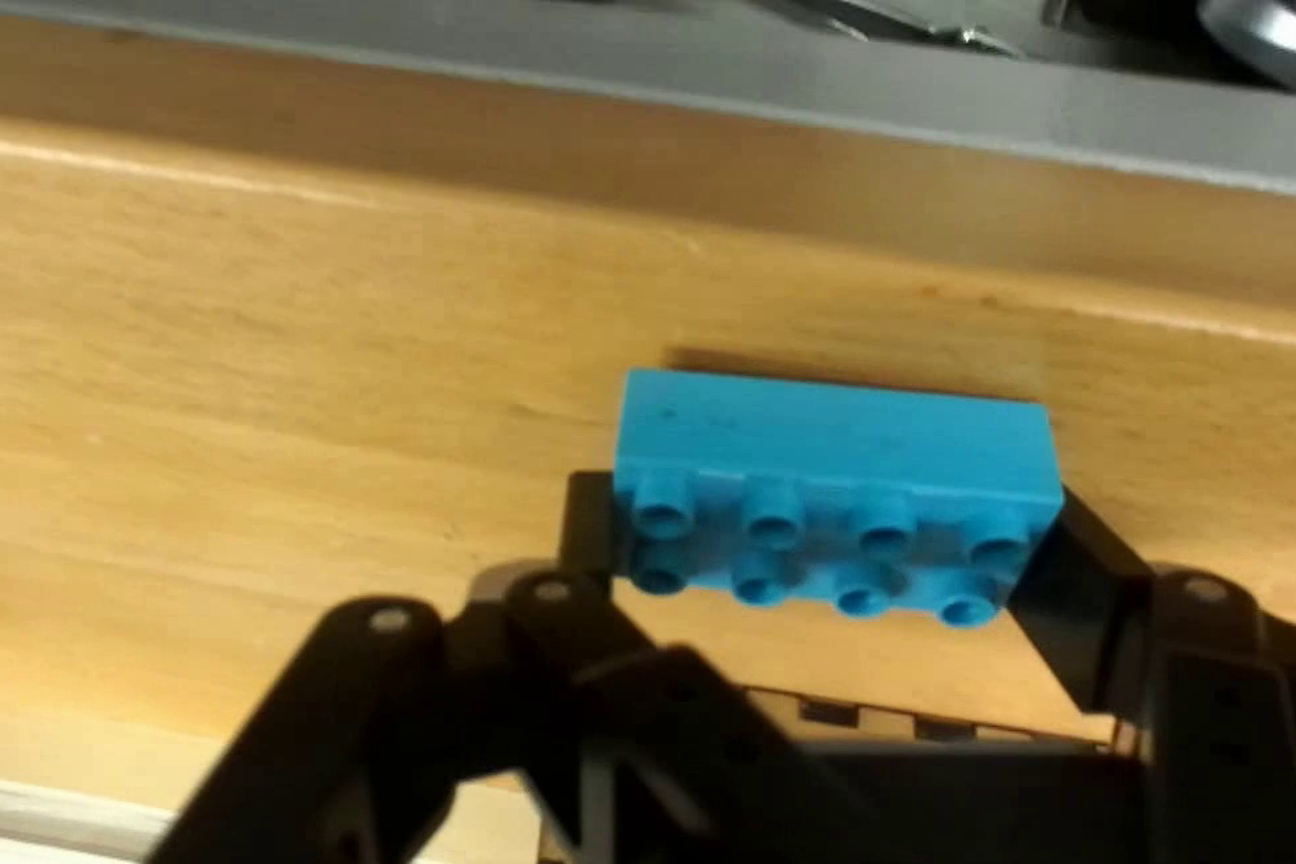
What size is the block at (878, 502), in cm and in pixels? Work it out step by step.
Real size ≈ 6.3 cm
Edges: (615, 477), (1052, 520)
Size in the image = √((1052 − 615)² + (520 − 477)²) = 439 px
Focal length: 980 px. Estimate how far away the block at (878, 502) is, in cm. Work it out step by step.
Distance = focal length × real size / size in the image = 980 × 6.3 / 439 = 14.1 cm
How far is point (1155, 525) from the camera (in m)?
0.164
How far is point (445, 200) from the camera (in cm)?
14.5
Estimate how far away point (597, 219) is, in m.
0.143
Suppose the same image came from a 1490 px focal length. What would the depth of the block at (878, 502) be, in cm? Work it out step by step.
Distance = focal length × real size / size in the image = 1490 × 6.3 / 439 = 21.4 cm
